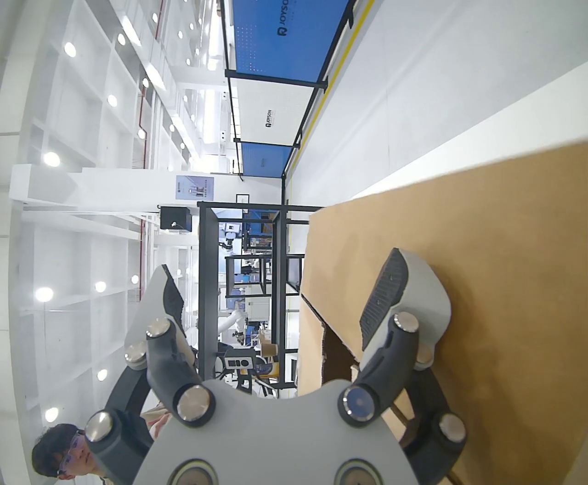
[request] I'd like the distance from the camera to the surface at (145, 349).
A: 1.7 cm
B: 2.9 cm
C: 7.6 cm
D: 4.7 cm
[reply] C
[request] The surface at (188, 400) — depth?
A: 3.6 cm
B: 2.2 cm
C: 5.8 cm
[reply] C
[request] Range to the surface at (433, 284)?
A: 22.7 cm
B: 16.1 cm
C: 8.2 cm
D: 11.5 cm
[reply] C
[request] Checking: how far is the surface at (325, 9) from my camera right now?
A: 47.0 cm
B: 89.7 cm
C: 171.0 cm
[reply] C
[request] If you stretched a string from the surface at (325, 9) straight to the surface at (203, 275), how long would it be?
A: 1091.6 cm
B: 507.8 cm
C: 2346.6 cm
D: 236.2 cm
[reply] D
